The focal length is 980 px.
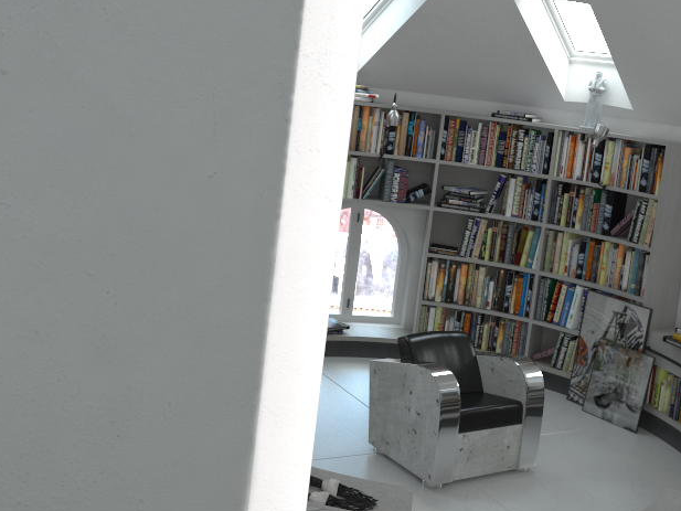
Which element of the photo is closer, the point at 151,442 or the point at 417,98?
the point at 151,442

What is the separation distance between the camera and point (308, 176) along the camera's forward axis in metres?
2.34

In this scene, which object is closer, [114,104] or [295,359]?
[114,104]

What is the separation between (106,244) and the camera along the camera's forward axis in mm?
2152

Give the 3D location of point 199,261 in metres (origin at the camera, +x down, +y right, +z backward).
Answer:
(0.01, -0.32, -2.26)

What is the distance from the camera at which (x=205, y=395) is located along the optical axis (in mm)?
2344

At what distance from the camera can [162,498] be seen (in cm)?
235

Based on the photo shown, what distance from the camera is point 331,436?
6313 millimetres

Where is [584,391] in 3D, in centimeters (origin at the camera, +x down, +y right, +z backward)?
(102, 183, -740)

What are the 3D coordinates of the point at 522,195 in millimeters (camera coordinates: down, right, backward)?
(-473, 1451, -7730)

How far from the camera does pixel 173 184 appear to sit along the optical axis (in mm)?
2190

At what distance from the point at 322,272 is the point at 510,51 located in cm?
524

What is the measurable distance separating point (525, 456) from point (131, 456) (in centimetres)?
413

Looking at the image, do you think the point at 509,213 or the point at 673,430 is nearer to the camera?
the point at 673,430

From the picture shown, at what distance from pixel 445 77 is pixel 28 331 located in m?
6.02

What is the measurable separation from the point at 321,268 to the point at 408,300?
235 inches

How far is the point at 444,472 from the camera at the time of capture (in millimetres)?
5679

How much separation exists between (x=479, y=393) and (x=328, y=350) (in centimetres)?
199

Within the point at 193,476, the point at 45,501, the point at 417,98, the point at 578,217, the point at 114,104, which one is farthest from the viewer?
the point at 417,98

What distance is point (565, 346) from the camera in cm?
761

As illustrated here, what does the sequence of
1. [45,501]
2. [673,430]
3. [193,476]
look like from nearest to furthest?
[45,501], [193,476], [673,430]

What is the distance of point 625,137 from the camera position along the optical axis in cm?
711

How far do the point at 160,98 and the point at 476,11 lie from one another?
5133 mm
